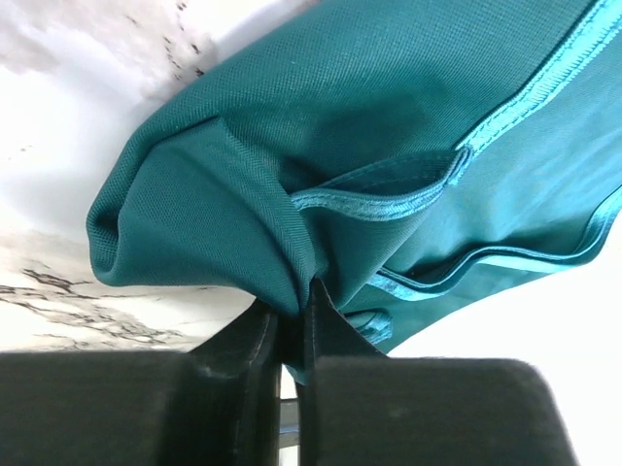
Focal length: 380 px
Relative to the camera, the point at (40,349) sits at a depth of 138 millimetres.
The camera sees the point at (252,298) at a depth of 164 millimetres.
From the viewpoint of this photo, the point at (85,316) is 133 millimetres away.
Going straight from the point at (40,349) to the point at (252,298) covers 80 millimetres.
